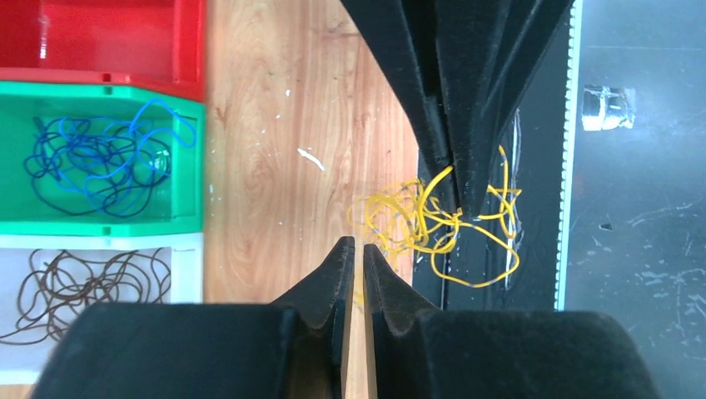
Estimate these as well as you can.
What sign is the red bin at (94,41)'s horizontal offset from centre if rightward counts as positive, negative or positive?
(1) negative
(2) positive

(1)

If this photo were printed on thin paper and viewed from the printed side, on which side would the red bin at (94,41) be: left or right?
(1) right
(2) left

(2)

